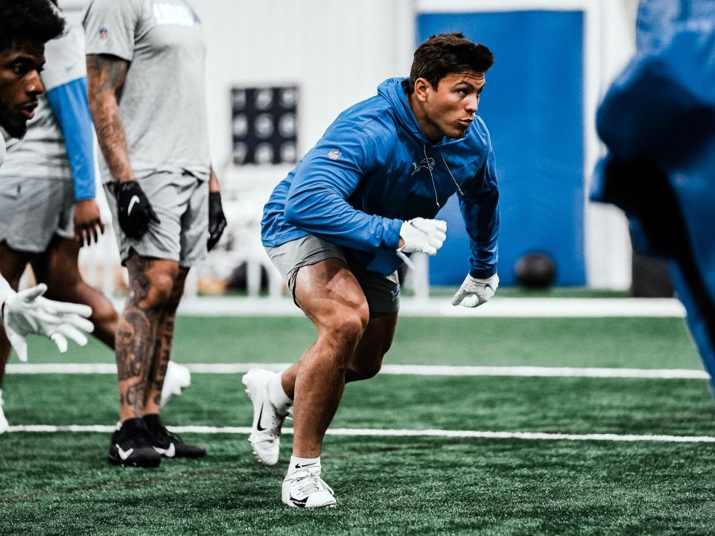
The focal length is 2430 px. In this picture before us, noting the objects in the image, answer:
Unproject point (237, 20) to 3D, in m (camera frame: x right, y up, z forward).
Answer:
(-1.76, 3.62, 35.48)

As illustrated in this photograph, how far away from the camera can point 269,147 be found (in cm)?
3532

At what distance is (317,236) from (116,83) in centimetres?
203

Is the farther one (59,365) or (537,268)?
(537,268)

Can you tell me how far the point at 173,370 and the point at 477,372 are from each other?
4.86 meters

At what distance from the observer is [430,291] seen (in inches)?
1252

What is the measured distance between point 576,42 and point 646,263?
6644 millimetres

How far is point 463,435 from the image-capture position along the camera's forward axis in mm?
9514

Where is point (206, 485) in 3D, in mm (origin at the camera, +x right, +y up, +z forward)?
(-465, -672, 7494)

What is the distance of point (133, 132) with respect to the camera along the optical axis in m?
8.64

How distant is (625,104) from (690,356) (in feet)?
34.2

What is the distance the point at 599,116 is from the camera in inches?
213

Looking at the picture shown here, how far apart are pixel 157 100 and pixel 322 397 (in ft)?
7.27

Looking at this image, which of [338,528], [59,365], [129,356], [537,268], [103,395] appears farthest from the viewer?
[537,268]

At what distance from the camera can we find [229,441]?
9314mm

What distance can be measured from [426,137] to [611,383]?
6.12 m

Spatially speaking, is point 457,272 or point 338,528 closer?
point 338,528

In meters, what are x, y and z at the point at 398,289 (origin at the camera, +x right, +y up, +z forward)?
(0.13, -0.07, 7.84)

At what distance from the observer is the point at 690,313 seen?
647 centimetres

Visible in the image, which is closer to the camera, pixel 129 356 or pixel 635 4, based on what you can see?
pixel 129 356

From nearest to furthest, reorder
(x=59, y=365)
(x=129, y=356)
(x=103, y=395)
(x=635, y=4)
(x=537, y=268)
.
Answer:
1. (x=129, y=356)
2. (x=103, y=395)
3. (x=59, y=365)
4. (x=635, y=4)
5. (x=537, y=268)

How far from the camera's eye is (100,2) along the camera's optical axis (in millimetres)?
8441

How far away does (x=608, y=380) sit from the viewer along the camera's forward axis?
1314 centimetres
